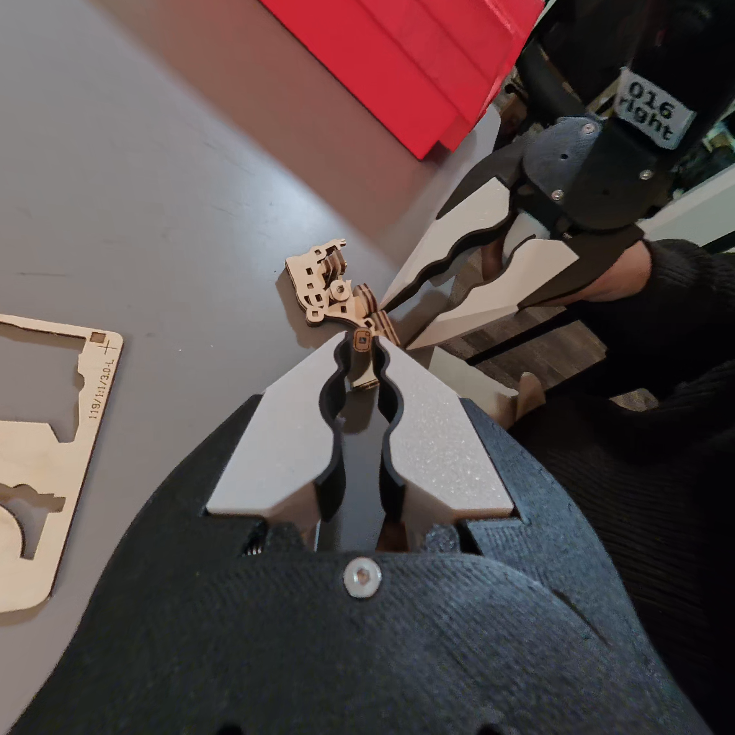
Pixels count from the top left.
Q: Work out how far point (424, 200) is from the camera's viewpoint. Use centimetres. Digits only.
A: 27.4
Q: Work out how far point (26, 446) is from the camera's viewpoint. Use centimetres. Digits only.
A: 10.1
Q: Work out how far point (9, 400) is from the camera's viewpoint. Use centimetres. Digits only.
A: 10.5
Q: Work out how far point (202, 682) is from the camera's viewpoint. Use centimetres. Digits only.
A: 4.0
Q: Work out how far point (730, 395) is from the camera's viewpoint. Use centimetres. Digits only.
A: 21.2
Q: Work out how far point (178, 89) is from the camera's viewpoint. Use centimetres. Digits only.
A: 18.3
